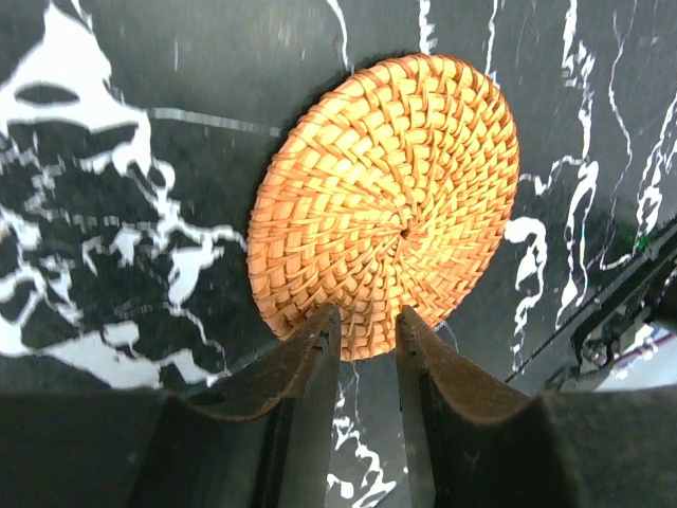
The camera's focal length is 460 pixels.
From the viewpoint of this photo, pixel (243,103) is 4.3 in away.
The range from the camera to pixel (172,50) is 3.8 in.
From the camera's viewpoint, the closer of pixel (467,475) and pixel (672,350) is pixel (467,475).
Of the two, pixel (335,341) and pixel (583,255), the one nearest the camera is pixel (335,341).
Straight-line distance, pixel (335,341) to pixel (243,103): 2.8 in.
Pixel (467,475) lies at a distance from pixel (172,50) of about 3.8 in.
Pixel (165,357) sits 5.2 in from the camera.
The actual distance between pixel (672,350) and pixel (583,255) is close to 13.8 in.
